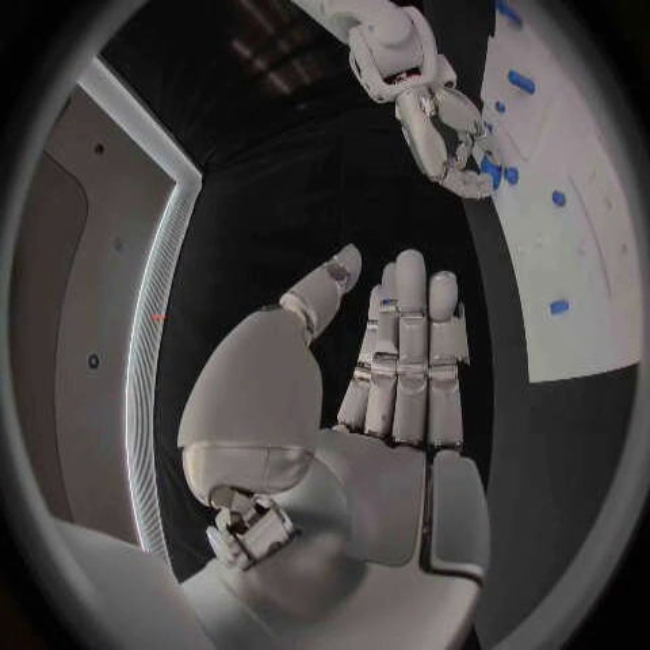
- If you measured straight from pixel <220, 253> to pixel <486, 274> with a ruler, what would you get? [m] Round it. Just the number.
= 1.15
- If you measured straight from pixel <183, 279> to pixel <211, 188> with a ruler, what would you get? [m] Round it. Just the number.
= 0.68
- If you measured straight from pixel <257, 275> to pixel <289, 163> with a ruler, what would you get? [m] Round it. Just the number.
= 0.63
